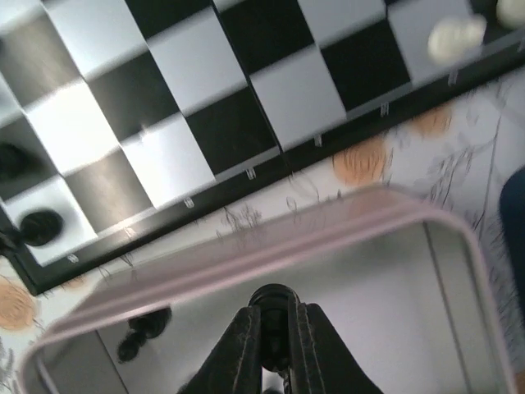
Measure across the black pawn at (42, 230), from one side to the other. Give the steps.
Real span: about 1.5 cm
Opposite edges: (35, 212), (47, 242)
Apparent span = sqrt((47 - 35)^2 + (242 - 212)^2) = 32 px
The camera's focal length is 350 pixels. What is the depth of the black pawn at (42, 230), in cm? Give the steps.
Depth = focal length * real span / apparent span = 350 * 1.5 / 32 = 16.4 cm
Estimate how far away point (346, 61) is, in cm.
15.0
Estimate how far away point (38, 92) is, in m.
0.15
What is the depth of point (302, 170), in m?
0.16
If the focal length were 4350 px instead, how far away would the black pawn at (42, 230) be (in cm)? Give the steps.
Depth = focal length * real span / apparent span = 4350 * 1.5 / 32 = 203.9 cm
